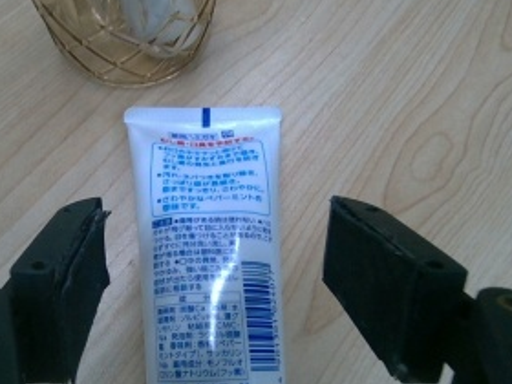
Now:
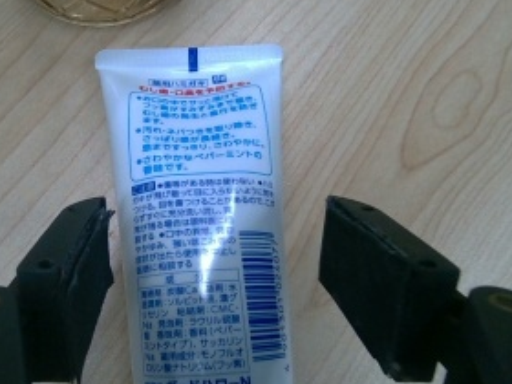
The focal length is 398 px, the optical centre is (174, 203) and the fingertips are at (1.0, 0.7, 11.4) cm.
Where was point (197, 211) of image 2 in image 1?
[207, 243]
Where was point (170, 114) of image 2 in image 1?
[186, 162]
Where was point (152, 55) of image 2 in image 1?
[172, 113]
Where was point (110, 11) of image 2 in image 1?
[138, 76]
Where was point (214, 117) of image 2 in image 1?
[223, 166]
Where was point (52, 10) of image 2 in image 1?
[89, 73]
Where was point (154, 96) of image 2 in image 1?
[173, 146]
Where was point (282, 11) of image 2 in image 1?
[282, 79]
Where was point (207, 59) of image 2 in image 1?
[217, 117]
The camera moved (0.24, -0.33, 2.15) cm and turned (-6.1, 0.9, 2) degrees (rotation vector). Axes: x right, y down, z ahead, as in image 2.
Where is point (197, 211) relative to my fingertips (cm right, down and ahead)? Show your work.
In image 1: (207, 243)
Lens distortion: small
Without the rotation = (207, 243) rotated by (6.1, -0.9, -2) degrees = (201, 199)
Disparity in y = 199 - 211 = -12 px
Pixels from centre = 199 - 203 = -4 px
Depth = (focal length * move down - pixels from centre * move ahead) / disparity = (398 * (-0.33) - (-4) * 2.15) / (-12) = (-131.34 - (-8.6)) / (-12) = -122.74 / (-12) = 10.2 cm
Right of the camera = (x - centre x) * depth / focal length = (197 - 174) * 10.2 / 398 = 0.6 cm
Down from the camera = (y - centre y) * depth / focal length = (211 - 203) * 10.2 / 398 = 0.2 cm
From the fingertips = (right, down, depth) - fingertips = (0.6, 0.2, 10.2) - (1.0, 0.7, 11.4) = (-0.4, -0.5, -1.2) cm
Is that point where the fingertips would close? yes
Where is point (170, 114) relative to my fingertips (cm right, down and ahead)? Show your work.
In image 1: (186, 162)
Lens distortion: small
Without the rotation = (186, 162) rotated by (6.1, -0.9, -2) degrees = (178, 118)
Disparity in x = 178 - 170 = 8 px, too small to triangulate
Depth by eye ≈ 12.2 cm
Right of the camera = (x - centre x) * depth / focal length = (170 - 174) * 12.2 / 398 = -0.1 cm
Down from the camera = (y - centre y) * depth / focal length = (114 - 203) * 12.2 / 398 = -2.7 cm
From the fingertips = (right, down, depth) - fingertips = (-0.1, -2.7, 12.2) - (1.0, 0.7, 11.4) = (-1.1, -3.4, 0.8) cm
Is that point where the fingertips would close? no
